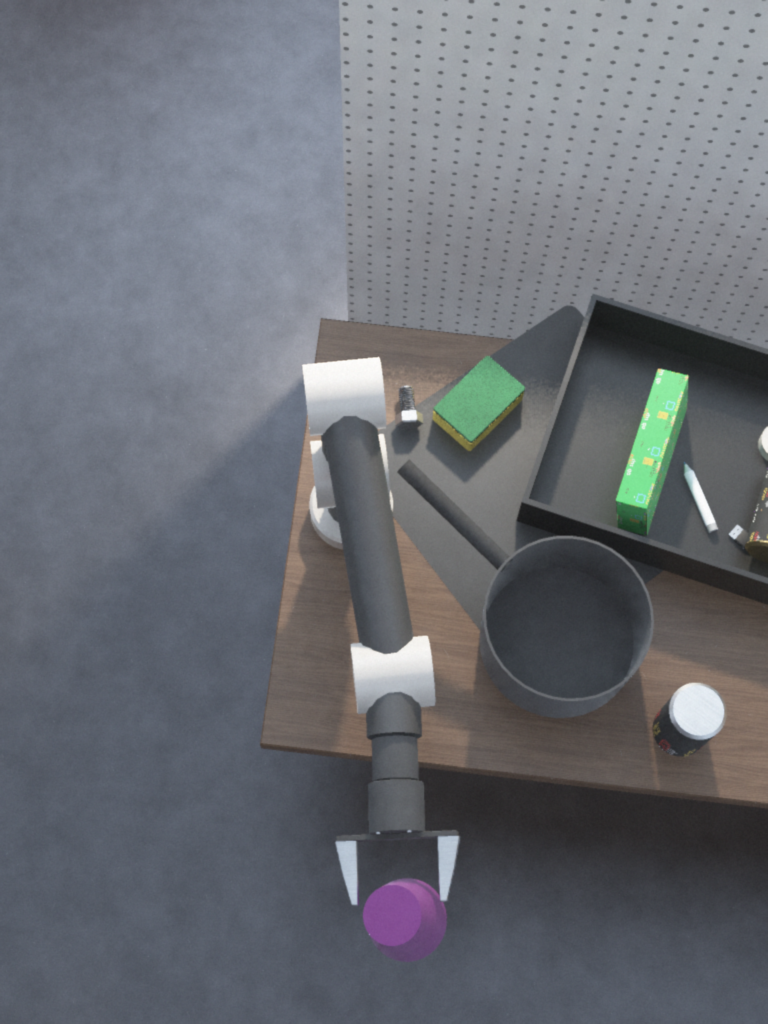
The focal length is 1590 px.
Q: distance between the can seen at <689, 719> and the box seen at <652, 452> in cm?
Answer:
34
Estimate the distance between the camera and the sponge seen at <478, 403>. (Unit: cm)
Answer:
203
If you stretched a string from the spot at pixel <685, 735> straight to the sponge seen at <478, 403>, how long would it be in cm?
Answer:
50
